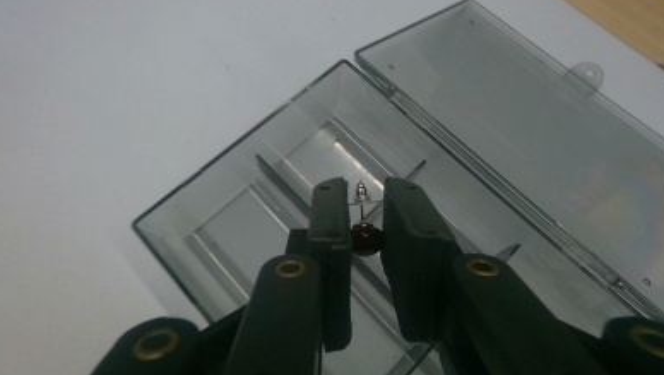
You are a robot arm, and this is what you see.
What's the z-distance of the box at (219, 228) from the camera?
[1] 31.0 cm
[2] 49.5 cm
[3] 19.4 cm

[3]

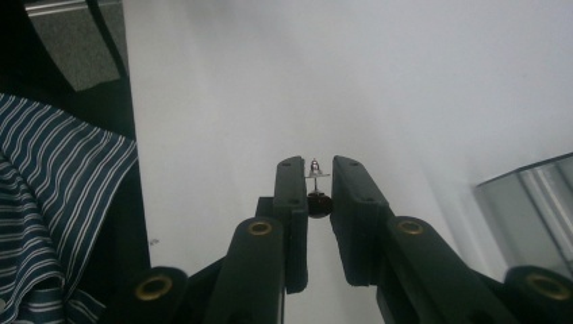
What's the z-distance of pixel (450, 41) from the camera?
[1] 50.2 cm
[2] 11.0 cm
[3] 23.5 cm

[3]

